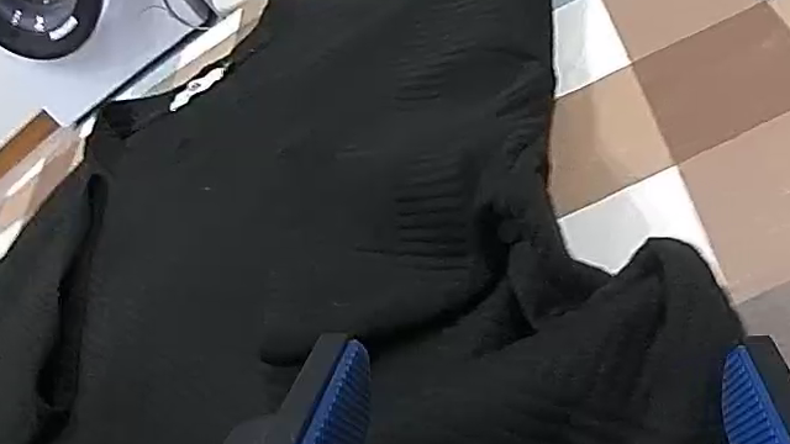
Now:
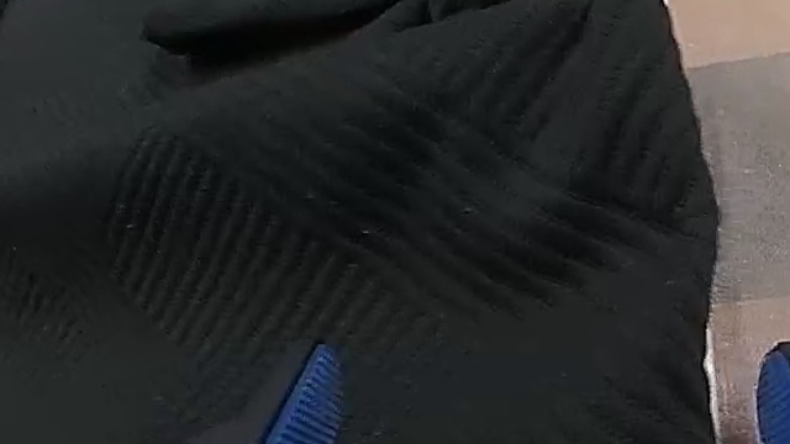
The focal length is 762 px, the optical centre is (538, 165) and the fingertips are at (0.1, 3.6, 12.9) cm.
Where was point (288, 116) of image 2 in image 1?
[443, 432]
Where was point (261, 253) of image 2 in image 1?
out of view
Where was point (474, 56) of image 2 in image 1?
[583, 361]
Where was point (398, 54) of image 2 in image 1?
[520, 370]
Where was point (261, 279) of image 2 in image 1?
out of view
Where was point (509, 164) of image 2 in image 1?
[634, 434]
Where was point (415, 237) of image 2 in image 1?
out of view
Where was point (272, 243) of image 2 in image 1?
out of view
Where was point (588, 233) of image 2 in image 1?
out of view
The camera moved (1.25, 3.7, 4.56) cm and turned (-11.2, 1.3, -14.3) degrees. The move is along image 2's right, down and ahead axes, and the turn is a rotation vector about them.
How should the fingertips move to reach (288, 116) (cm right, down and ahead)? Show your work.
Match in image 1: (443, 432)
Lens distortion: too large to triangulate
Estimated depth ≈ 18.3 cm
Right of the camera ≈ -6.3 cm
Down from the camera ≈ -1.2 cm
Offset = (right, down, depth) − fingertips = (-6.3, -1.2, 18.3) − (0.1, 3.6, 12.9) = (-6.4, -4.8, 5.4) cm
Would the fingertips close on that exact spot? no
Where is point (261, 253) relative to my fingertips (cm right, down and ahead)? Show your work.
Match in image 1: out of view, so can't triangulate
Estimated depth ≈ 18.5 cm
Right of the camera ≈ -7.1 cm
Down from the camera ≈ 2.3 cm
Offset = (right, down, depth) − fingertips = (-7.1, 2.3, 18.5) − (0.1, 3.6, 12.9) = (-7.2, -1.3, 5.6) cm
Would the fingertips close on that exact spot? no
